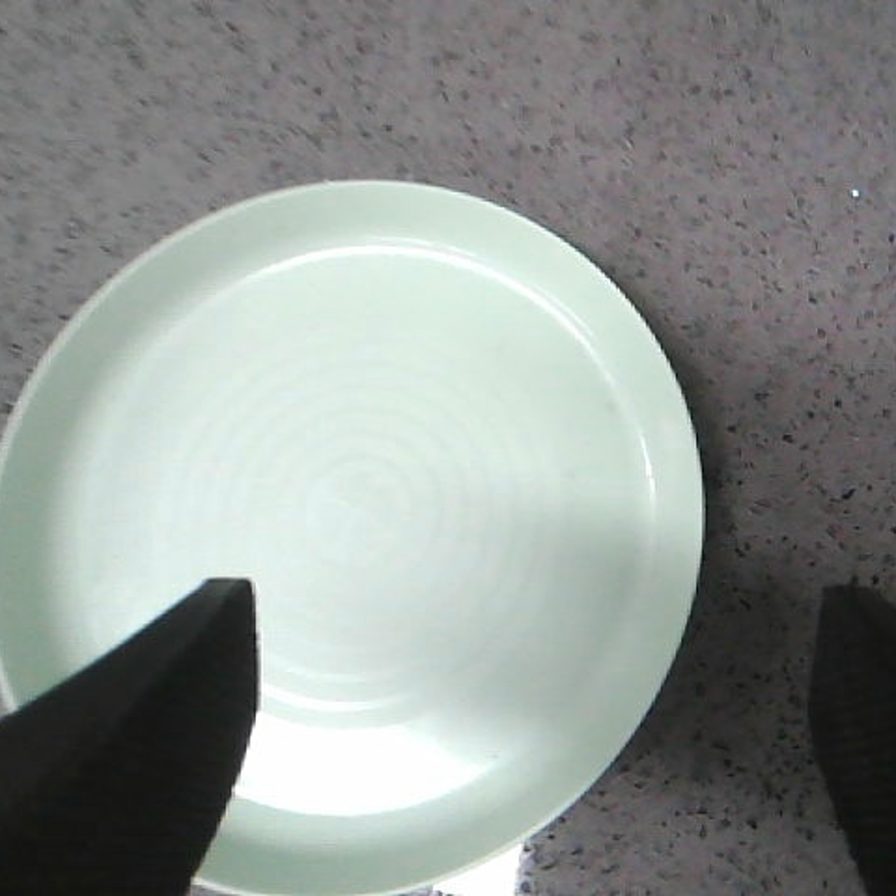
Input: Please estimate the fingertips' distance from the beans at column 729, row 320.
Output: No beans in view, so I can't say.
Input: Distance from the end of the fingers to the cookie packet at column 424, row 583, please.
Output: This image doesn't seem to have a cookie packet in it.
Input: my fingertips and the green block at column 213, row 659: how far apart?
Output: There isn't a green block in this view.
